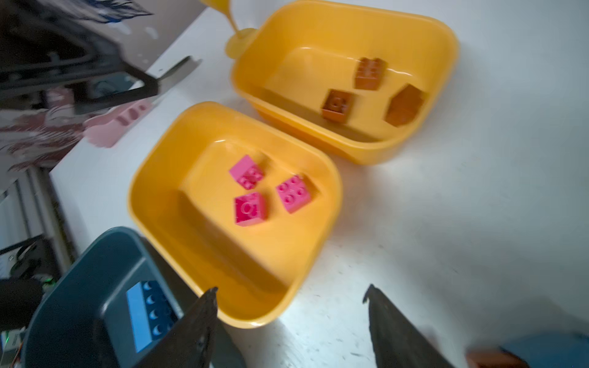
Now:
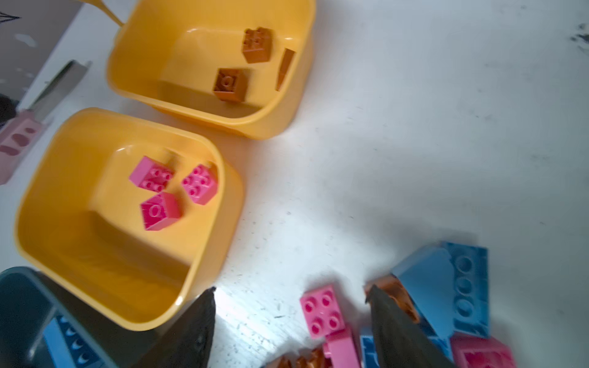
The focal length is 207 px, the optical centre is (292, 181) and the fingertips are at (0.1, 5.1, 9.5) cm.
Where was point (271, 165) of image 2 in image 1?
[365, 192]
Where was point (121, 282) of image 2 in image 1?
[206, 267]
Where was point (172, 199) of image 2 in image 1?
[263, 201]
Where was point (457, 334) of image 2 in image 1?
out of view
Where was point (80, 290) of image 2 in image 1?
[179, 265]
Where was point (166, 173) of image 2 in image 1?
[259, 174]
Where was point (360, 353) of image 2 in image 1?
out of view
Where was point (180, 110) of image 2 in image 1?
[296, 120]
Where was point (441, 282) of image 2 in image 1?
out of view
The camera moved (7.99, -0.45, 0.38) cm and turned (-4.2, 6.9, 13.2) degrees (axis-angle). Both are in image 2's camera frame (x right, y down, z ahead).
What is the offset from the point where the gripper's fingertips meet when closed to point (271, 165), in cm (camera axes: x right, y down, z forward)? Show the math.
Match in image 1: (365, 192)
Lens distortion: small
With the camera's turn undone = (365, 192) rotated by (4.2, -6.9, -13.2) degrees = (337, 163)
Parallax in x = 337 − 271 = 66 px
Pixels from centre = 337 − 292 = 45 px
Depth = (focal length × move right − pixels from centre × move ahead) ÷ parallax = (207 × 7.99 − 45 × 0.38) ÷ 66 = (1653.93 − 17.1) ÷ 66 = 1636.83 ÷ 66 = 24.8 cm
Right of the camera = (x − centre x) × depth ÷ focal length = (271 − 292) × 24.8 ÷ 207 = -2.5 cm
Down from the camera = (y − centre y) × depth ÷ focal length = (165 − 181) × 24.8 ÷ 207 = -1.9 cm
From the fingertips = (right, down, depth) − fingertips = (-2.5, -1.9, 24.8) − (0.1, 5.1, 9.5) = (-2.6, -7.0, 15.3) cm
If I closed now, would that point be between the fingertips? no
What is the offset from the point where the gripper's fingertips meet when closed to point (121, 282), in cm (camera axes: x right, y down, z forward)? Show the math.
Match in image 1: (206, 267)
Lens distortion: small
With the camera's turn undone = (206, 267) rotated by (4.2, -6.9, -13.2) degrees = (200, 274)
Parallax in x = 200 − 121 = 79 px
Pixels from centre = 200 − 292 = -92 px
Depth = (focal length × move right − pixels from centre × move ahead) ÷ parallax = (207 × 7.99 − (-92) × 0.38) ÷ 79 = (1653.93 − (-34.96)) ÷ 79 = 1688.89 ÷ 79 = 21.4 cm
Right of the camera ≈ -17.8 cm
Down from the camera ≈ 9.7 cm
From the fingertips = (right, down, depth) − fingertips = (-17.8, 9.7, 21.4) − (0.1, 5.1, 9.5) = (-17.9, 4.6, 11.9) cm
If I closed now, would that point be between the fingertips? no
